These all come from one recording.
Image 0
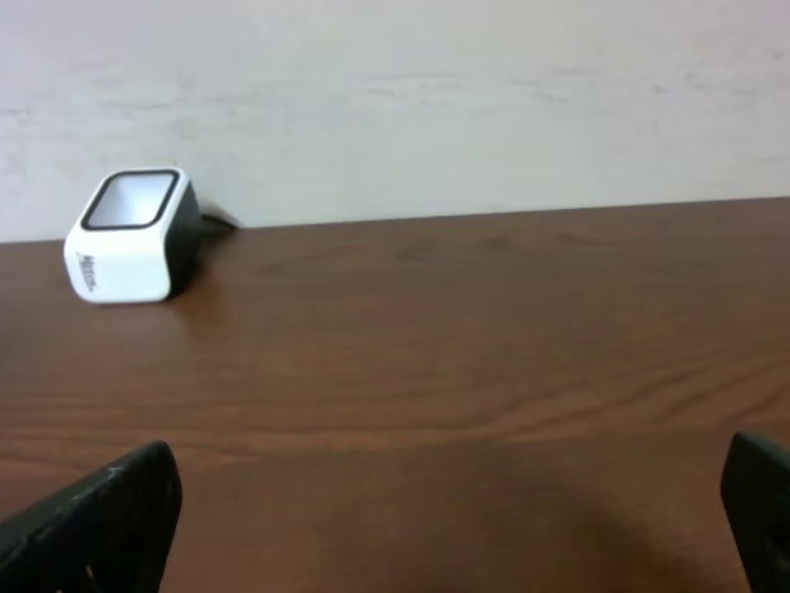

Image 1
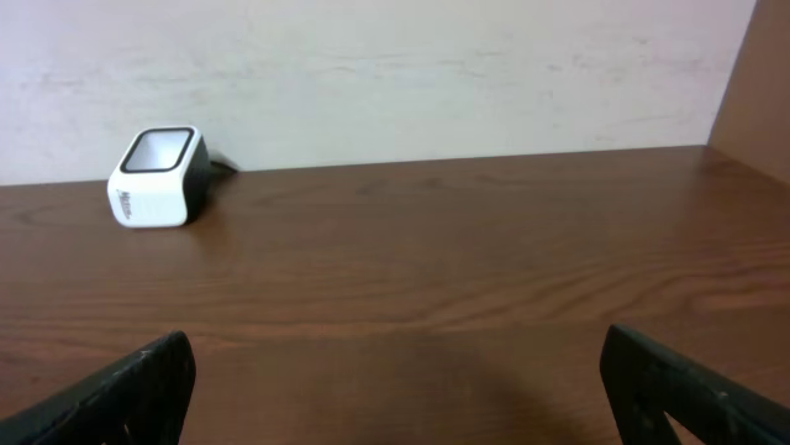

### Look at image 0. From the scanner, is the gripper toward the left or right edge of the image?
right

